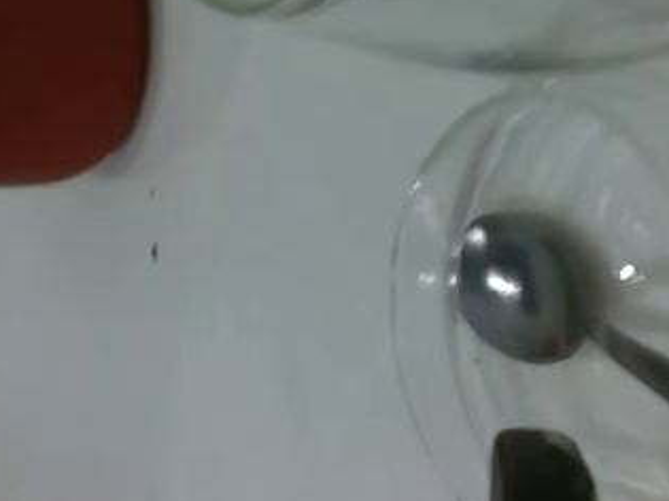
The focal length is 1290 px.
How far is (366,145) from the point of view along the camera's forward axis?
0.27 metres

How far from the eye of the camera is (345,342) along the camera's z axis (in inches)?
11.25

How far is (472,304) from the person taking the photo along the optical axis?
0.24 meters

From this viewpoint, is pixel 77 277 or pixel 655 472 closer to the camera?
pixel 655 472

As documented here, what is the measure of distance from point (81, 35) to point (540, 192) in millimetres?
161

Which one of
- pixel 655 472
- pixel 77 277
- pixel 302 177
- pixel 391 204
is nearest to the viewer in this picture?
pixel 655 472

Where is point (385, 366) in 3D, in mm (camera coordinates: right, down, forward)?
(11, 24, 274)

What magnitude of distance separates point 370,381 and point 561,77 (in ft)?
0.28

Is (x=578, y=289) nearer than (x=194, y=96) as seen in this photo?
Yes

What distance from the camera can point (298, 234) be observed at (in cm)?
29.9

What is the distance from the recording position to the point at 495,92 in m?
0.24

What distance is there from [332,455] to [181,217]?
0.292ft

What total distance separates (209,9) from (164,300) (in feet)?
0.28

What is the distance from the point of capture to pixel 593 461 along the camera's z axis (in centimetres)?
22.3

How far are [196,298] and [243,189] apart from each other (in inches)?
1.60

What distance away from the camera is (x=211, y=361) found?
1.120 ft

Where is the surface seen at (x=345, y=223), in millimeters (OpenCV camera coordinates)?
(2, -6, 282)

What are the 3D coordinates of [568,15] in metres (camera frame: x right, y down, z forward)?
(0.040, -0.040, 0.219)

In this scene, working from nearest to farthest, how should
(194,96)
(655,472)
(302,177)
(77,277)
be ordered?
(655,472)
(302,177)
(194,96)
(77,277)

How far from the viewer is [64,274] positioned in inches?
16.86

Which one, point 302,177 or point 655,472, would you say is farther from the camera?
point 302,177

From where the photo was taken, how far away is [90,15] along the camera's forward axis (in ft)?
1.12

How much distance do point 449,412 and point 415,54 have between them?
71 mm
